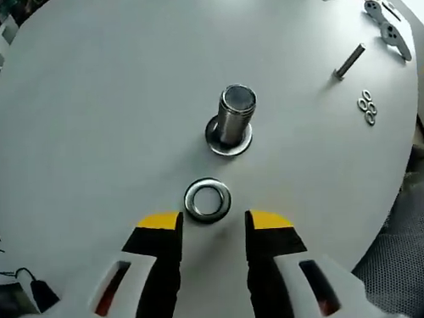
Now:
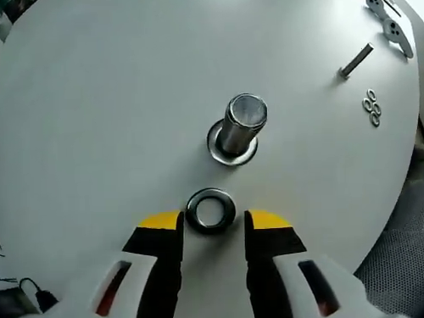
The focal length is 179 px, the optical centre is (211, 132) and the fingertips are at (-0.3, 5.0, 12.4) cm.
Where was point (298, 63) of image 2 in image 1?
[294, 66]
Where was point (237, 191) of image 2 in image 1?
[233, 181]
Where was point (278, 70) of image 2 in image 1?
[275, 73]
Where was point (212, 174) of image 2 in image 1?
[209, 164]
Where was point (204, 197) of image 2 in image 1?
[201, 187]
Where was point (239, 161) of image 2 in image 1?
[235, 152]
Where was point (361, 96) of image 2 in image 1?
[356, 96]
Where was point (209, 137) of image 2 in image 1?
[207, 131]
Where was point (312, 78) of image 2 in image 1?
[307, 80]
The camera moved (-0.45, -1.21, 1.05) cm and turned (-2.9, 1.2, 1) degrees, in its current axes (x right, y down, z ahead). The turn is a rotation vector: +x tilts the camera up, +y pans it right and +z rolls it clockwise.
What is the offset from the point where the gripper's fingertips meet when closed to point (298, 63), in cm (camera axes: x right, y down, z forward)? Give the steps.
Same point in image 1: (294, 66)
Lens distortion: too large to triangulate
Estimated depth ~ 17.1 cm
Right of the camera ~ 9.7 cm
Down from the camera ~ -7.7 cm
Offset = (right, down, depth) - fingertips = (9.7, -7.7, 17.1) - (-0.3, 5.0, 12.4) = (10.0, -12.7, 4.7) cm
If I closed now, would that point be between the fingertips? no
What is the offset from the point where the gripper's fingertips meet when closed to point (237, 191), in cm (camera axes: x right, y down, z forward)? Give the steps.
Same point in image 1: (233, 181)
Lens distortion: small
With the camera's turn undone = (233, 181) rotated by (2.9, -1.2, -1) degrees = (230, 171)
Shift in y = 171 - 191 = -20 px
Pixels from centre = 171 - 132 = 39 px
Depth = (focal length * move down - pixels from centre * move ahead) / shift = (179 * (-1.21) - 39 * 1.05) / (-20) = (-216.59 - 40.95) / (-20) = -257.54 / (-20) = 12.9 cm
Right of the camera ~ 1.9 cm
Down from the camera ~ 4.4 cm
Offset = (right, down, depth) - fingertips = (1.9, 4.4, 12.9) - (-0.3, 5.0, 12.4) = (2.2, -0.6, 0.5) cm
If I closed now, would that point be between the fingertips? maybe
